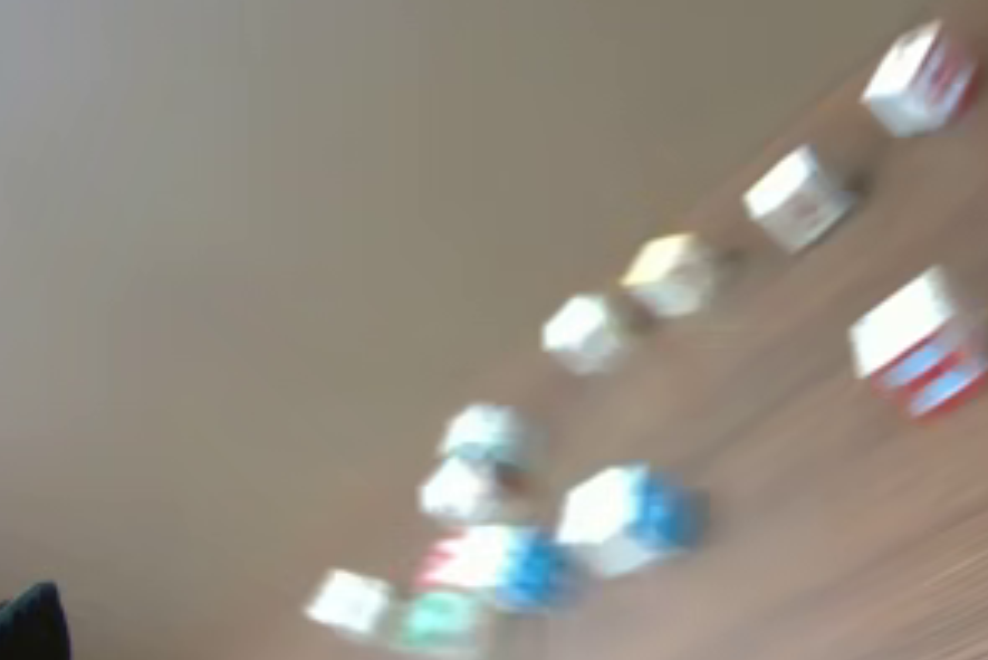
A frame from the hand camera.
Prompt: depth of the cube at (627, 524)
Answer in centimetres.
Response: 43.1 centimetres

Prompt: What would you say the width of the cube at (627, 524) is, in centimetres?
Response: 5.5 centimetres

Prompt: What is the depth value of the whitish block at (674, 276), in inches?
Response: 22.0 inches

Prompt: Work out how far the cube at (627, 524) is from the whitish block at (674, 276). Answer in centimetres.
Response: 16.1 centimetres

